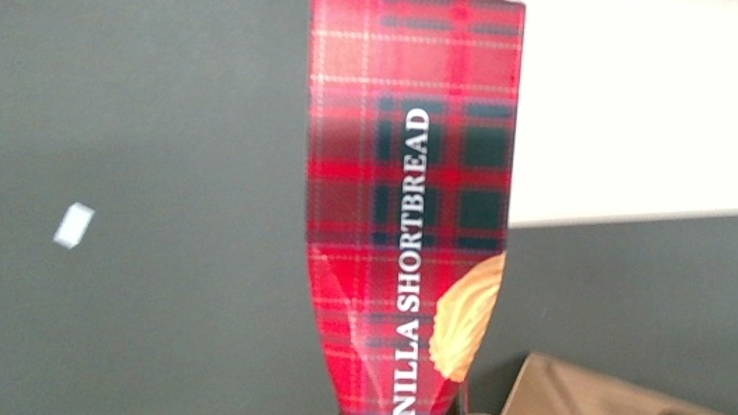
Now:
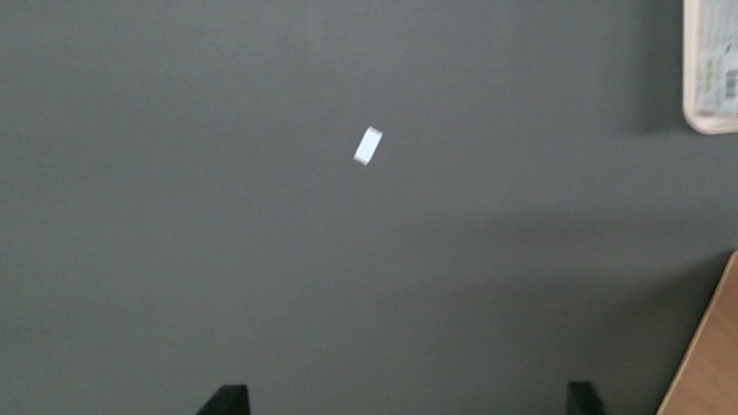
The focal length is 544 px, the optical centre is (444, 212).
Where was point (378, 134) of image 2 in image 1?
[87, 213]
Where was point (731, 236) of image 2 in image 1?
[528, 337]
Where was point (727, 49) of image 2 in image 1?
hidden
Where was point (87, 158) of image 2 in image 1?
out of view
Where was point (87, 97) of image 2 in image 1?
out of view
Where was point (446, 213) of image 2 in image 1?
[182, 308]
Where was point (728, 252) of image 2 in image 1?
[522, 357]
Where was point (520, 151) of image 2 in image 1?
[272, 238]
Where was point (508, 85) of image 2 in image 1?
[253, 160]
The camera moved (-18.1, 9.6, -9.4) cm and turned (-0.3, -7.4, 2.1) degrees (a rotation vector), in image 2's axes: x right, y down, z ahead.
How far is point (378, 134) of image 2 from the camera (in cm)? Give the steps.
In image 1: (87, 213)
Lens distortion: small
Without the rotation = (87, 213) rotated by (0.3, 7.4, -2.1) degrees = (180, 221)
Shift in x = 180 - 378 = -198 px
Pixels from centre = 180 - 444 = -264 px
Depth = (focal length * move right - pixels from centre * move ahead) / shift = (544 * (-18.1) - (-264) * (-9.4)) / (-198) = (-9846.4 - 2481.6) / (-198) = -12328 / (-198) = 62.3 cm
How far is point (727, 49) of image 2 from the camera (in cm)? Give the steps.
In image 1: hidden, so can't triangulate
Depth ~ 52.6 cm
